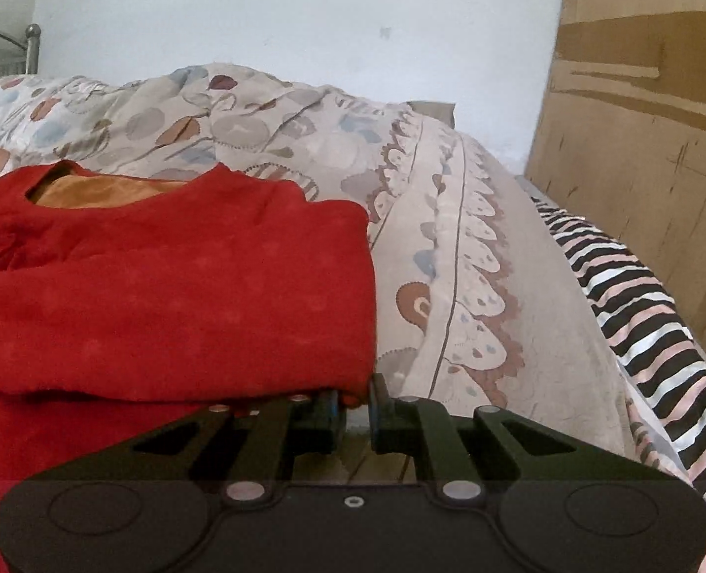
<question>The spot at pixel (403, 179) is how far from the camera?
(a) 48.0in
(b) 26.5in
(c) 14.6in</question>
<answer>c</answer>
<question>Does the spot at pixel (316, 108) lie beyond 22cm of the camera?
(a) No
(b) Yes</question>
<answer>b</answer>
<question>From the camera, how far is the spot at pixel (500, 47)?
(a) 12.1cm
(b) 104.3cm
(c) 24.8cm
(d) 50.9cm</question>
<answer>b</answer>
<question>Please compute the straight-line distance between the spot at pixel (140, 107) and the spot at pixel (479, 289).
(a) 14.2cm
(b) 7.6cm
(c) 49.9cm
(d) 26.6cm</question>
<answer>c</answer>
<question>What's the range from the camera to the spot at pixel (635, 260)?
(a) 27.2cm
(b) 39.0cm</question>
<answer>b</answer>
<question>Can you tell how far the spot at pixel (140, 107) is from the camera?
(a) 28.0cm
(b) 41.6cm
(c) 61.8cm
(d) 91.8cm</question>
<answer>b</answer>
